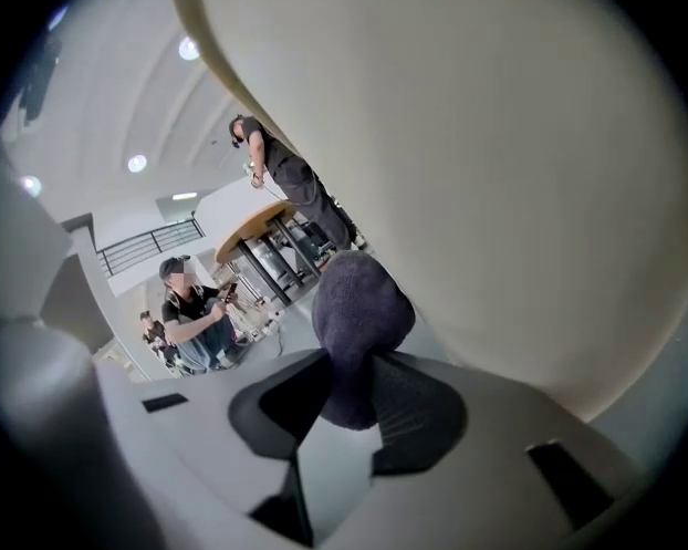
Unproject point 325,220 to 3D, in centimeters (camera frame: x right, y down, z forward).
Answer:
(-13.7, -40.4, 119.8)

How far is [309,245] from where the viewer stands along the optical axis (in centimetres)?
210.4

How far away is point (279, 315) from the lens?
123.3cm

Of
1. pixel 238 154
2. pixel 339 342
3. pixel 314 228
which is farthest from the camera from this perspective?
pixel 238 154

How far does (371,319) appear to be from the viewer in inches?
4.05

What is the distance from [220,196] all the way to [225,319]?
166.14 inches

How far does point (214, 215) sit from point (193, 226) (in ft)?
4.008

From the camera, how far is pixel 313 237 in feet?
6.860

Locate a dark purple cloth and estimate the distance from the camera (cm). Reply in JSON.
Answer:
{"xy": [362, 305], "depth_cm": 10.4}

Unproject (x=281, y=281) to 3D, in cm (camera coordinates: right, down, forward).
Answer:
(-95.7, 10.6, 247.0)

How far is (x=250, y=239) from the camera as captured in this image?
144.0 cm

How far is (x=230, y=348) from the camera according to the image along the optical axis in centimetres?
122.6

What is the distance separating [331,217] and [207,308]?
1.182 meters

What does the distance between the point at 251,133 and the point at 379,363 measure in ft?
5.022

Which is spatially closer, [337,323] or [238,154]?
[337,323]

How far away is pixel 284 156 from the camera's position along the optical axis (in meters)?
1.033

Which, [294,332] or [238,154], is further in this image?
[238,154]

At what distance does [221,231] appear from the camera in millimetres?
4032
